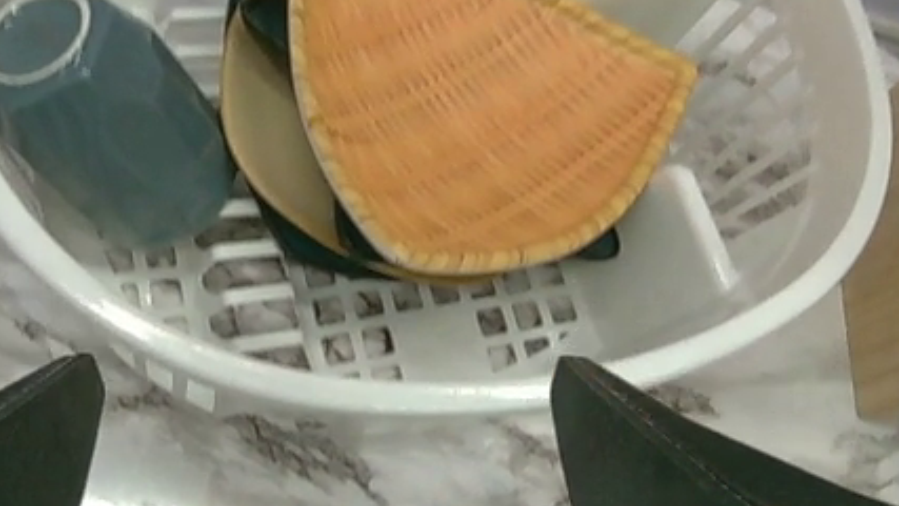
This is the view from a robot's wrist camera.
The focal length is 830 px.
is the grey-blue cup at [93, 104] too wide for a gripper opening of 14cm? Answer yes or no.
No.

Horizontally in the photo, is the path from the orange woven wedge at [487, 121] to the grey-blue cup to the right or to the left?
left

